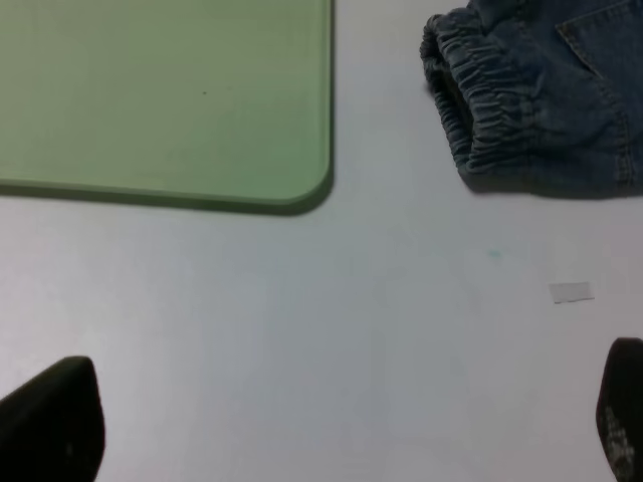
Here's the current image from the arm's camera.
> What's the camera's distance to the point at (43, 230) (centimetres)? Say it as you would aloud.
Thirty-eight centimetres.
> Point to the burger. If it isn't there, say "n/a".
n/a
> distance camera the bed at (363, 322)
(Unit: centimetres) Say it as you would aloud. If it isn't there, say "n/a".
n/a
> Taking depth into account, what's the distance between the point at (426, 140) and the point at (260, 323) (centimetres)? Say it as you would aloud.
Nineteen centimetres.
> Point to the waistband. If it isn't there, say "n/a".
(482, 121)
